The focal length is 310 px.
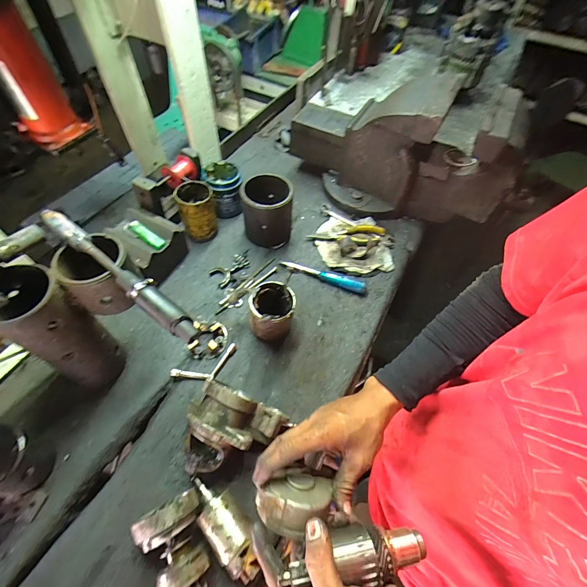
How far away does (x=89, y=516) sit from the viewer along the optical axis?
45.0cm

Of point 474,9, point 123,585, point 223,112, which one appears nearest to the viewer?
point 123,585

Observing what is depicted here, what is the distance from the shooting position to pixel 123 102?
3.374ft

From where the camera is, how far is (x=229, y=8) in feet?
5.19

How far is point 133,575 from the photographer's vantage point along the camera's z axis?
1.397ft

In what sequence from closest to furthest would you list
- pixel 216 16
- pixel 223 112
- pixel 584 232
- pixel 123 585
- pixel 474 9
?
1. pixel 584 232
2. pixel 123 585
3. pixel 474 9
4. pixel 223 112
5. pixel 216 16

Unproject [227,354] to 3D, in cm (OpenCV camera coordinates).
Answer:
(-12.2, 11.2, 57.6)

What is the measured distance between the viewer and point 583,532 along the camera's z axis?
18.6 cm

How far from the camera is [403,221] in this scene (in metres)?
0.80

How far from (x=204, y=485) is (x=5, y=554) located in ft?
0.87

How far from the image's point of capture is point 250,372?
58.2 cm

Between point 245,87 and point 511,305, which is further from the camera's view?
point 245,87

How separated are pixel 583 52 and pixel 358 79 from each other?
61.55 inches

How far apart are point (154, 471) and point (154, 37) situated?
109.5 cm

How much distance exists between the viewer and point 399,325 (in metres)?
1.61

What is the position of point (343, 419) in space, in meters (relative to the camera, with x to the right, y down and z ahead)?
(0.057, 0.145, 0.358)

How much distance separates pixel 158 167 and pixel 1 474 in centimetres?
113.1

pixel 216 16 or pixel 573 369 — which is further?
pixel 216 16

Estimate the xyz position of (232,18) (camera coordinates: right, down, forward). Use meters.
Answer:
(-0.325, -1.464, 1.657)

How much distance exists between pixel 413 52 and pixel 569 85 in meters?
1.23

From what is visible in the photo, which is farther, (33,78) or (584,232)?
(33,78)

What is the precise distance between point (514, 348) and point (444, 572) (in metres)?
0.31

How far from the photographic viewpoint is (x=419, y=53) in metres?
1.32
